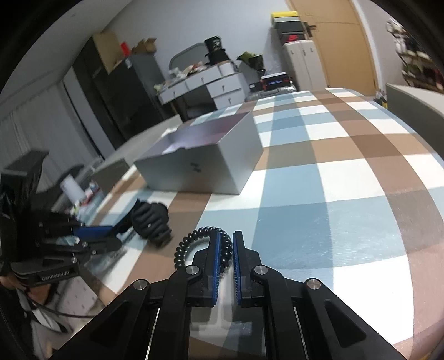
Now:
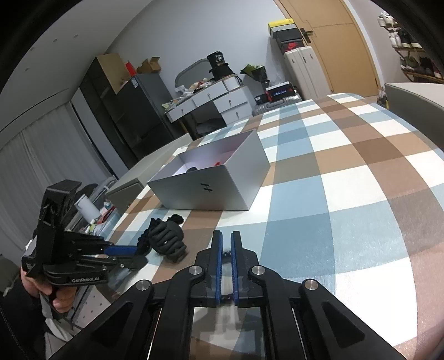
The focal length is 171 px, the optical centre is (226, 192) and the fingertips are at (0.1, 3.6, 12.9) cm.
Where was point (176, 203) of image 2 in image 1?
[162, 184]
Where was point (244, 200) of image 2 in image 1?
[235, 183]
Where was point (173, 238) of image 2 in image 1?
[157, 220]
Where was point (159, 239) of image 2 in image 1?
[142, 222]
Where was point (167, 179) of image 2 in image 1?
[154, 158]
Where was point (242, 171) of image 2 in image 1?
[235, 152]
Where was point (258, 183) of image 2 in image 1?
[250, 166]
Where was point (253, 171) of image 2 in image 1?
[246, 154]
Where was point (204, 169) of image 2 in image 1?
[195, 148]
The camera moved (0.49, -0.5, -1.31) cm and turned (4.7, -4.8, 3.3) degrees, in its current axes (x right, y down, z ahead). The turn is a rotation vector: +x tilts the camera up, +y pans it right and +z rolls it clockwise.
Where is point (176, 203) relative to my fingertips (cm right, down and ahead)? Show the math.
Match in image 1: (162, 184)
Lens distortion: small
Corrected for the turn = (162, 184) rotated by (-4.7, 4.8, -3.3) degrees = (178, 201)
Shift in x = 178 - 176 = 2 px, too small to triangulate
Depth ≈ 27.2 cm
Right of the camera ≈ -8.3 cm
Down from the camera ≈ 2.0 cm
From the fingertips = (right, down, depth) - fingertips = (-8.3, 2.0, 27.2) - (0.1, 3.6, 12.9) = (-8.4, -1.6, 14.3) cm
Would closing now pinch that exact spot? no
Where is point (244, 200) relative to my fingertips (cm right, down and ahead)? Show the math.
Match in image 1: (235, 183)
Lens distortion: small
Corrected for the turn = (235, 183) rotated by (-4.7, 4.8, -3.3) degrees = (249, 196)
Shift in x = 249 - 244 = 5 px, too small to triangulate
Depth ≈ 19.6 cm
Right of the camera = (x - centre x) · depth / focal length = (244 - 226) · 19.6 / 171 = 2.1 cm
Down from the camera = (y - centre y) · depth / focal length = (200 - 192) · 19.6 / 171 = 0.9 cm
From the fingertips = (right, down, depth) - fingertips = (2.1, 0.9, 19.6) - (0.1, 3.6, 12.9) = (2.0, -2.7, 6.7) cm
Would closing now pinch that exact spot? no
